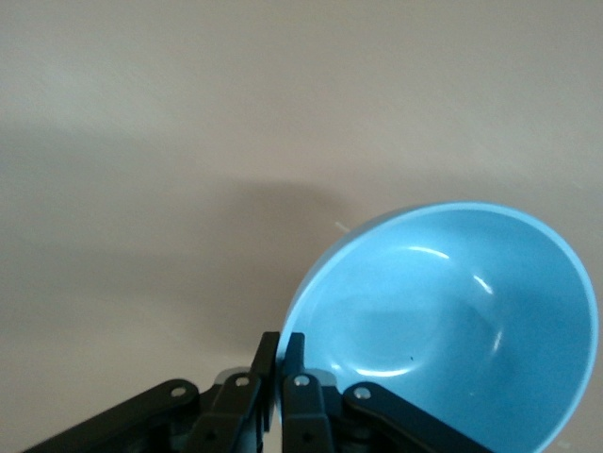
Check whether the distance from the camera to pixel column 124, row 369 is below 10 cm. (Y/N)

N

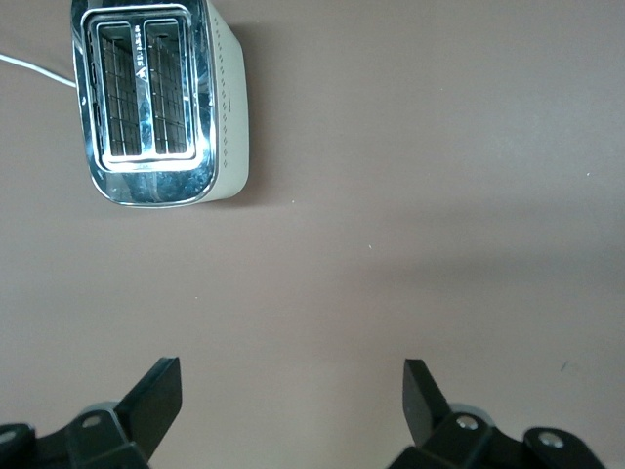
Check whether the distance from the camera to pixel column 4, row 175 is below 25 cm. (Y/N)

N

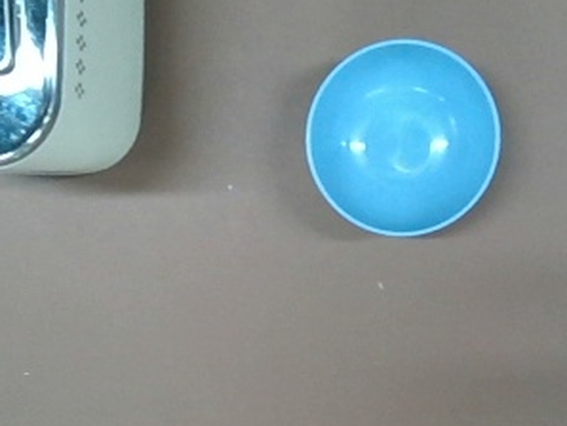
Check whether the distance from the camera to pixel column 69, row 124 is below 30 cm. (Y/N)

N

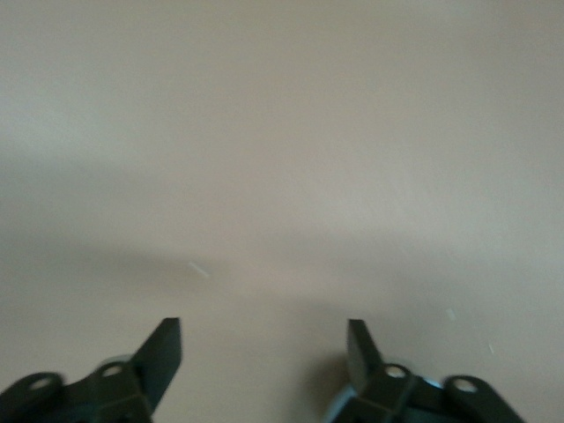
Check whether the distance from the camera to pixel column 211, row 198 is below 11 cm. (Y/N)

N

